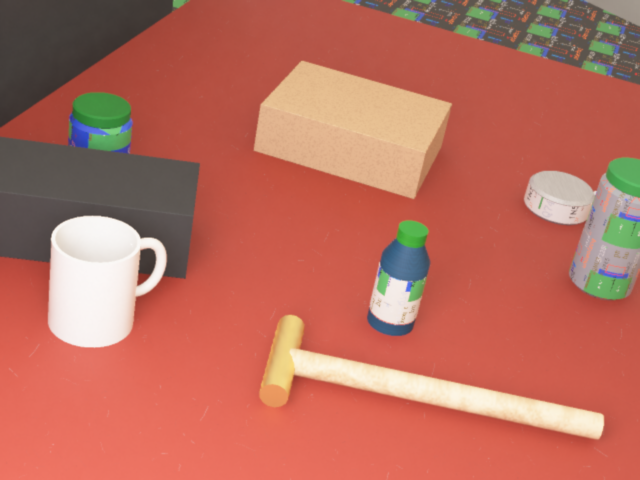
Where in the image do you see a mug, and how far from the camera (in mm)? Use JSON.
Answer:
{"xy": [97, 289], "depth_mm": 1016}

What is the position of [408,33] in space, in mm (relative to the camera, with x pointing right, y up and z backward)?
(149, 348, -1876)

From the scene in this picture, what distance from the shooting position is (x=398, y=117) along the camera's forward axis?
1.432 metres

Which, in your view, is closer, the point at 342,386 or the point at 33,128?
the point at 342,386

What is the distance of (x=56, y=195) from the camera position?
3.664ft

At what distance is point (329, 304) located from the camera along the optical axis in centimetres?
117.5

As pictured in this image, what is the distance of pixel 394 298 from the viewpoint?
1.122m

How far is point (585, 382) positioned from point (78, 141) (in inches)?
24.14

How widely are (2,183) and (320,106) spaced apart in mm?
454

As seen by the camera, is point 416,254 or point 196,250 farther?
point 196,250

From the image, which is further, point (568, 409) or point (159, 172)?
point (159, 172)

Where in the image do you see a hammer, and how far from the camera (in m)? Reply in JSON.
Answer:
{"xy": [410, 387], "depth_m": 1.048}

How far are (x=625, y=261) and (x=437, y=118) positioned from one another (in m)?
0.335

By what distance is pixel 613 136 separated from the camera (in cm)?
166.1

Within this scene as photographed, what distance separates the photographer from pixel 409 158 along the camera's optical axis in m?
1.371

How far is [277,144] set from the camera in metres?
1.418

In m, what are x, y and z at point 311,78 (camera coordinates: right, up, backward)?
(-0.011, 0.216, -1.489)

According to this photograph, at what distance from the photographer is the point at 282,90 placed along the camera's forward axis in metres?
1.442

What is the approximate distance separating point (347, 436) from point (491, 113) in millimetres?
782
